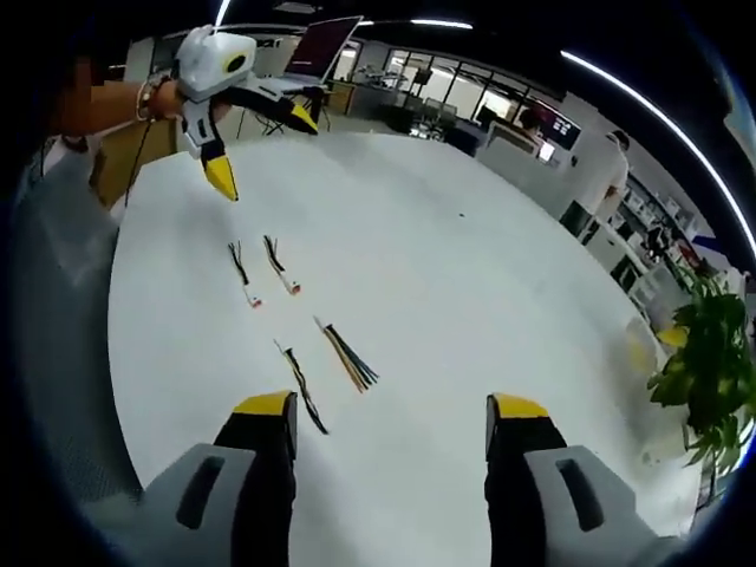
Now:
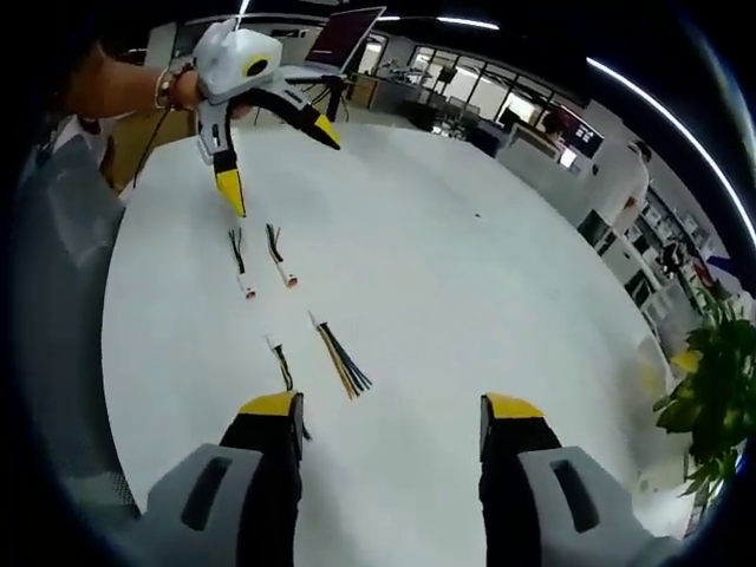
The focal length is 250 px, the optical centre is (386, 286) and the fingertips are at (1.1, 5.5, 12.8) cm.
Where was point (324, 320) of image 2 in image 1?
[329, 323]
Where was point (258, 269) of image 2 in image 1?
[261, 280]
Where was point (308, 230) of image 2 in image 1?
[302, 239]
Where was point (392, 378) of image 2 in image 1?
[396, 373]
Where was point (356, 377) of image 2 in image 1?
[364, 373]
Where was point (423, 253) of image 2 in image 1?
[414, 255]
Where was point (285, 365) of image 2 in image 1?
[297, 367]
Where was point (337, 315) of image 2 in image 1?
[341, 317]
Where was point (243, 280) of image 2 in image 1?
[249, 290]
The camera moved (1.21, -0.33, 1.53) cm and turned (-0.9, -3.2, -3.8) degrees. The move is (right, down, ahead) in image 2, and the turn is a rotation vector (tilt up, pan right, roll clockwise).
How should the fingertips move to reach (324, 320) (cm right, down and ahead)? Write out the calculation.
In image 1: (329, 323)
Lens distortion: small
Corrected for the turn = (329, 323) rotated by (0.9, 3.2, 3.8) degrees = (341, 315)
Disparity in x = 341 - 324 = 17 px
Pixels from centre = 341 - 386 = -45 px
Depth = (focal length · move right - pixels from centre · move ahead) / disparity = (250 · 1.21 - (-45) · 1.53) / 17 = (302.5 - (-68.85)) / 17 = 371.35 / 17 = 21.8 cm
Right of the camera ≈ -5.6 cm
Down from the camera ≈ 3.1 cm
Offset = (right, down, depth) - fingertips = (-5.6, 3.1, 21.8) - (1.1, 5.5, 12.8) = (-6.7, -2.4, 9.0) cm
Would closing now pinch that exact spot? no
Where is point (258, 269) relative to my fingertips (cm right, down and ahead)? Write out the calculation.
In image 1: (261, 280)
Lens distortion: small
Corrected for the turn = (261, 280) rotated by (0.9, 3.2, 3.8) degrees = (279, 269)
Disparity in x = 279 - 258 = 21 px
Pixels from centre = 279 - 386 = -107 px
Depth = (focal length · move right - pixels from centre · move ahead) / disparity = (250 · 1.21 - (-107) · 1.53) / 21 = (302.5 - (-163.71)) / 21 = 466.21 / 21 = 22.2 cm
Right of the camera ≈ -12.7 cm
Down from the camera ≈ -1.6 cm
Offset = (right, down, depth) - fingertips = (-12.7, -1.6, 22.2) - (1.1, 5.5, 12.8) = (-13.8, -7.1, 9.4) cm
Would closing now pinch that exact spot? no
